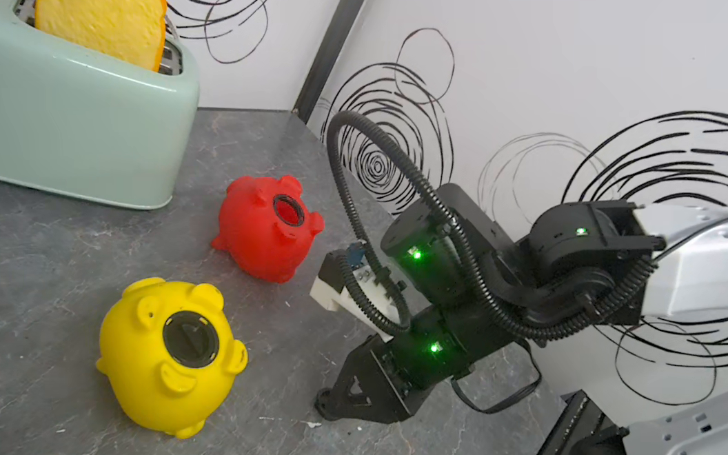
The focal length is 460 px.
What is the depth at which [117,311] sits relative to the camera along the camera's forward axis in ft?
1.125

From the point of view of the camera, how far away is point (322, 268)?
424mm

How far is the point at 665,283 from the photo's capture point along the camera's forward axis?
1.013 feet

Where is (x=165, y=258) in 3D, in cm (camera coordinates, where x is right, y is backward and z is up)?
(-22.9, -51.4, -3.5)

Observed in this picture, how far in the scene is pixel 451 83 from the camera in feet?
2.710

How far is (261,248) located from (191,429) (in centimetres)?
20.5

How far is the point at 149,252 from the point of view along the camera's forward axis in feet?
1.663

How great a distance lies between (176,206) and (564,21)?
0.599 meters

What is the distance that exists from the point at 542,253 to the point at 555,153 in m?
0.458

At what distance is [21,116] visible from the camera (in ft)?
1.373

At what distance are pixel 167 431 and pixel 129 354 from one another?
0.071 m

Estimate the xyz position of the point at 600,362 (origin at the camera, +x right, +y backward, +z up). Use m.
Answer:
(0.364, -0.740, -0.199)

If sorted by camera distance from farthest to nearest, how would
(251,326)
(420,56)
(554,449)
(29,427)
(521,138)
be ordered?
1. (420,56)
2. (521,138)
3. (554,449)
4. (251,326)
5. (29,427)

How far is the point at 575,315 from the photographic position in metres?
0.313

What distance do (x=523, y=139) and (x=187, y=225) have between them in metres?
0.526

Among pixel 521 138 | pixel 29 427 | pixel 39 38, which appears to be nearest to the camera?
pixel 29 427

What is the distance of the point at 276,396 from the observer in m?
0.459

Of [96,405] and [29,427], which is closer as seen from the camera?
[29,427]

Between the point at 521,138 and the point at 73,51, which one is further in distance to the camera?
the point at 521,138

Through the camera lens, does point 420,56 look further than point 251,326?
Yes

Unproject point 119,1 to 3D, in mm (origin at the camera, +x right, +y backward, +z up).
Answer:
(-225, -423, 192)

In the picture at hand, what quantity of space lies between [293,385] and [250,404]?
5.5 cm

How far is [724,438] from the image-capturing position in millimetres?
376
